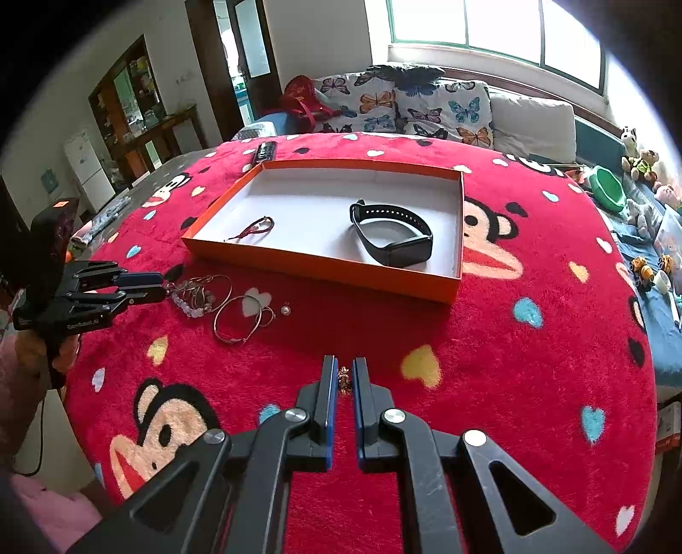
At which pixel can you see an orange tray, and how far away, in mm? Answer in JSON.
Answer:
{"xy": [324, 266], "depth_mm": 215}

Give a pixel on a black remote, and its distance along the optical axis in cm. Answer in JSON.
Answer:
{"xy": [264, 154], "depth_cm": 43.3}

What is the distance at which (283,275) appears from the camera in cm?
24.3

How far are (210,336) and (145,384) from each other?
3.37 inches

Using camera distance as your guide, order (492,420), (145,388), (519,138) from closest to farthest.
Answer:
(492,420) → (145,388) → (519,138)

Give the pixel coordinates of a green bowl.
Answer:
[608,188]

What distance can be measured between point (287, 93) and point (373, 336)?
1.88 m

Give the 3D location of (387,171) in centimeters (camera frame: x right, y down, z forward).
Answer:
(6.0, -16.2, 31.7)

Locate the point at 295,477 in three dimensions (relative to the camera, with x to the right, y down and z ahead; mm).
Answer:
(-29, 115, 134)

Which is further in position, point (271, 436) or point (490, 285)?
point (490, 285)

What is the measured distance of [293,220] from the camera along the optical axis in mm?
296

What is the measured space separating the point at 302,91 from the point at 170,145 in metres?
2.21

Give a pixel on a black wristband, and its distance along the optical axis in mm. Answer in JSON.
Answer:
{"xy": [390, 232], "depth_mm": 260}

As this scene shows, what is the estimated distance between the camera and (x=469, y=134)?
1.17 m

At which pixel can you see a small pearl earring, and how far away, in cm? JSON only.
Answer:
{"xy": [286, 310], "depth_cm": 21.6}

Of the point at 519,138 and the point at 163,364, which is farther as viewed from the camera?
the point at 519,138

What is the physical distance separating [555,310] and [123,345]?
1.454 feet

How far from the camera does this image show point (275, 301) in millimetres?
225

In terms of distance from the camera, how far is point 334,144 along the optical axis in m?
0.46

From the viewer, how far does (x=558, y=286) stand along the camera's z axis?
19.4 cm

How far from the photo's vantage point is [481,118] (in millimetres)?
1132

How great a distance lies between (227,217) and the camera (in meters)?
0.33

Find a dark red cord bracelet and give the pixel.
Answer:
[256, 228]
